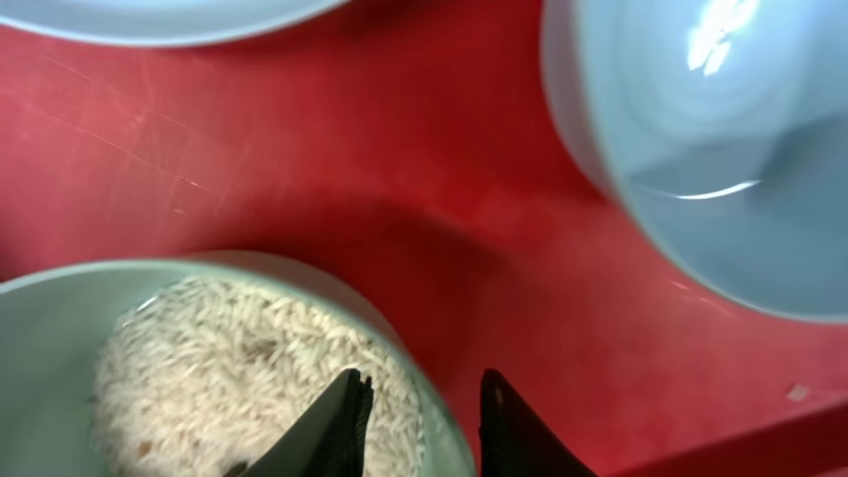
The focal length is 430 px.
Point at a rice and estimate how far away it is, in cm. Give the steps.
Pixel: (225, 355)
Edge pixels: (96, 376), (408, 376)
Size in pixels = 408 - 96 = 312 px
Physical size ≈ 8.7 cm
Distance = focal length * physical size / size in pixels = 430 * 8.7 / 312 = 12.0 cm
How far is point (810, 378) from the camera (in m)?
0.144
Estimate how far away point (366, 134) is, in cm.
11.2
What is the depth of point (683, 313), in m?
0.133
